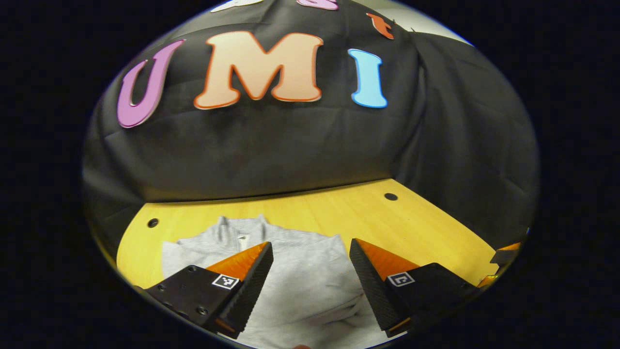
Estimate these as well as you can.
The distance from the camera to the point at (429, 189) exceeds that to the wooden table @ (426, 228) by 24.2 centimeters.
Of the point at (295, 202) and the point at (399, 235), the more distant from the viewpoint is the point at (295, 202).
In this image, the depth of the point at (392, 245) is roughly 28.5 centimeters.
